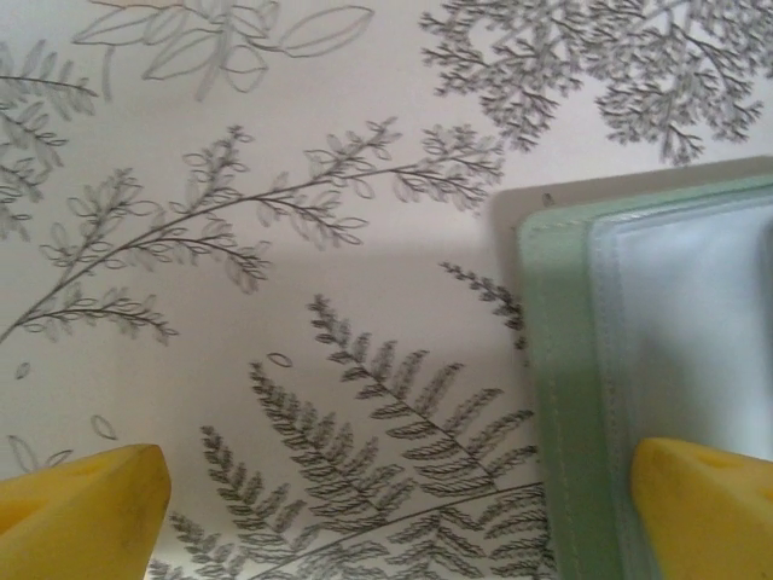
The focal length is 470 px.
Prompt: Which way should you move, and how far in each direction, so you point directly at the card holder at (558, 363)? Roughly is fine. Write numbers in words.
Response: three centimetres to the right, two centimetres up

